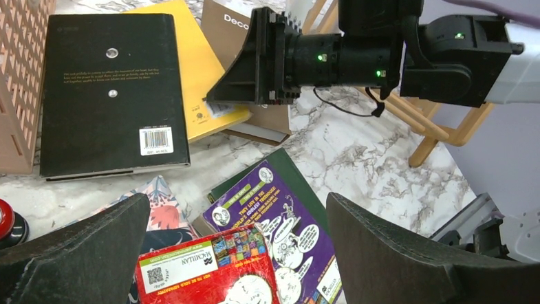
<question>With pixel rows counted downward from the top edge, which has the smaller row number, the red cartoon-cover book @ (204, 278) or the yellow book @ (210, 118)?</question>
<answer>The yellow book</answer>
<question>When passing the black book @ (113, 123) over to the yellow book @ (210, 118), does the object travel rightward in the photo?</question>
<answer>Yes</answer>
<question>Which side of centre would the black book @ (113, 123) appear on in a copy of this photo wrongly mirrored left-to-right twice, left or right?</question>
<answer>Left</answer>
